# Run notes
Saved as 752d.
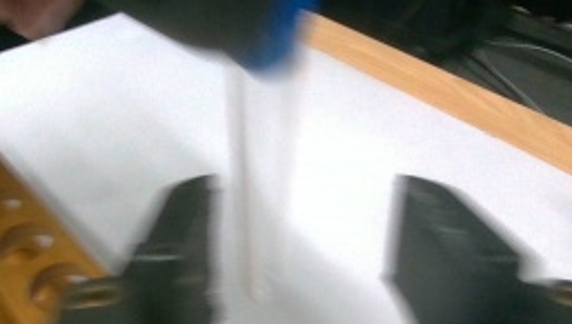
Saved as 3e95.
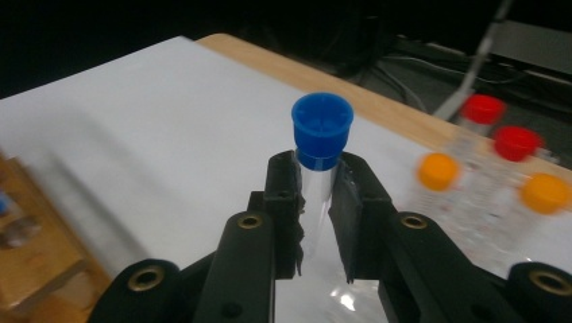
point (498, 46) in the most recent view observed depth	1.4 m
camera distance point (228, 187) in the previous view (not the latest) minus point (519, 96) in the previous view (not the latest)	-1.3 m
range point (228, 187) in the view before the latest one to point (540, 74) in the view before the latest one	1.7 m
